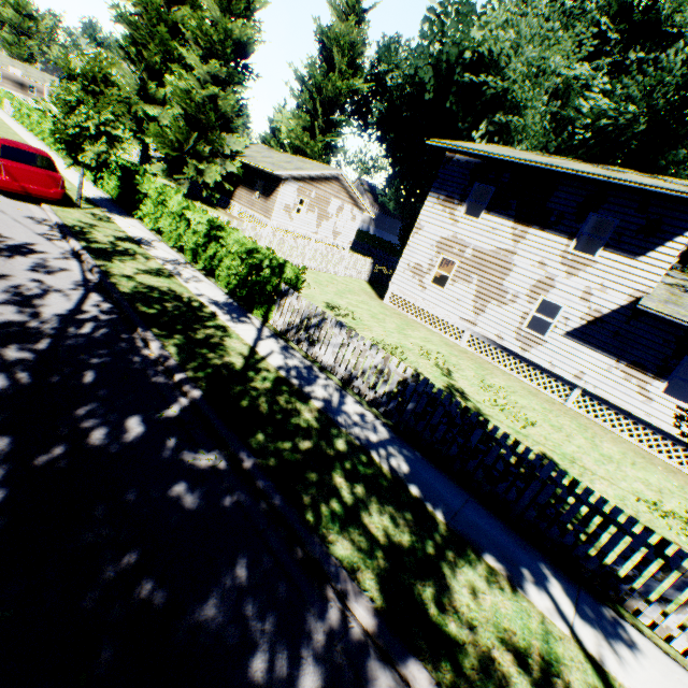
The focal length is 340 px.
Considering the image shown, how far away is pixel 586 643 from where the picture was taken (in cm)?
417

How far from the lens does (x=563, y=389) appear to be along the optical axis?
16750 millimetres

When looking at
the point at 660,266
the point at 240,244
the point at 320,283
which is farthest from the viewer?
the point at 320,283

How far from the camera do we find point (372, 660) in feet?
10.7

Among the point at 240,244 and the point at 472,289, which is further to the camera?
the point at 472,289

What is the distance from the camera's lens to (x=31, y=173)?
11289 millimetres

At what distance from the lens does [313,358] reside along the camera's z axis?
353 inches

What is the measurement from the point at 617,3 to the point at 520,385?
30.6 metres

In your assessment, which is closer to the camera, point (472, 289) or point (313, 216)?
point (472, 289)

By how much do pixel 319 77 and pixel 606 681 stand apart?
3730 centimetres

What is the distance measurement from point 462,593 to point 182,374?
5.27 meters

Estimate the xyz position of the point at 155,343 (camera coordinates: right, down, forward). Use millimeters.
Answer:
(-3618, -10, 6598)

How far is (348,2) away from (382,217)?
147 feet

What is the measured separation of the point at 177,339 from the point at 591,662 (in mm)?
7940

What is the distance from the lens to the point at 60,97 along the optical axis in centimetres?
1104

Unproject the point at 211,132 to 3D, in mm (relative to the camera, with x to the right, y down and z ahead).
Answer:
(-10366, -16493, 26859)

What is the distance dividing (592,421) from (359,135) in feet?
109

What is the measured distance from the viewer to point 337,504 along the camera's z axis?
4.66 m

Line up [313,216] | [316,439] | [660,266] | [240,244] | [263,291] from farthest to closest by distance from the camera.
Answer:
[313,216], [660,266], [240,244], [263,291], [316,439]

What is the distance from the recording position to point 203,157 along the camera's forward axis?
1091 inches

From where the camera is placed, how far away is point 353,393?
7777mm

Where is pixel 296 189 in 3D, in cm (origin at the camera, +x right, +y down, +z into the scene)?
(-379, -1222, 2725)

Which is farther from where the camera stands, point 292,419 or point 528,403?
point 528,403
